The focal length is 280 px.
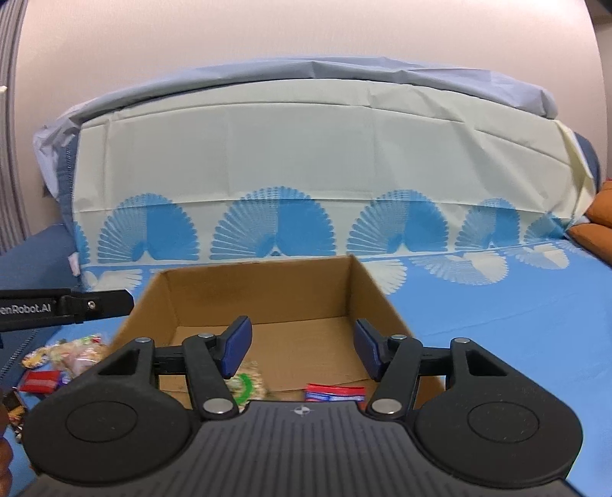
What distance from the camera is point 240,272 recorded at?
1.245 feet

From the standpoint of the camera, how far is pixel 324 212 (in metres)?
0.617

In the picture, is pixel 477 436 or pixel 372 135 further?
pixel 372 135

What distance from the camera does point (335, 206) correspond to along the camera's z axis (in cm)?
61.6

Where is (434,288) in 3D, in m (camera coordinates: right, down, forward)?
(0.259, 0.063, 0.522)

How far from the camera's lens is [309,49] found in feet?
2.038

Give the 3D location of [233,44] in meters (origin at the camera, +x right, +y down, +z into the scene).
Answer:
(-0.187, -0.570, 0.594)

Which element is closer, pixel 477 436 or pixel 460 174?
pixel 477 436

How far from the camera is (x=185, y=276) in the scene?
372mm

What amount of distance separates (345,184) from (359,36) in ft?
1.521

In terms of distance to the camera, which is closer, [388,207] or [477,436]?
[477,436]

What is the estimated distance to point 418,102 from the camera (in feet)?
1.922

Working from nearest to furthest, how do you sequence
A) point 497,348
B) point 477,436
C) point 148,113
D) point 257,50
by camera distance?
point 477,436
point 497,348
point 148,113
point 257,50

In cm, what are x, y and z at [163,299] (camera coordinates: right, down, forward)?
(-19.5, 6.0, 36.1)

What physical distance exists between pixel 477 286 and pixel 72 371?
2.462 feet

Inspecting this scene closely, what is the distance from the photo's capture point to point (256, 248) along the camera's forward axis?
0.614 metres

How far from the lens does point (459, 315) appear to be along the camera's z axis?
1.432 feet

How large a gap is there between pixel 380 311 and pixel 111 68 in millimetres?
930

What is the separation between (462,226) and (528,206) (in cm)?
28.3

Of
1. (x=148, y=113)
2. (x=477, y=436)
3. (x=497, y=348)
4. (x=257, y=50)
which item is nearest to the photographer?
(x=477, y=436)

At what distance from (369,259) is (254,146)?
1.170 feet

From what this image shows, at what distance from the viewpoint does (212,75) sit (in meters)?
0.530

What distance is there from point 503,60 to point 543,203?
53.5 cm
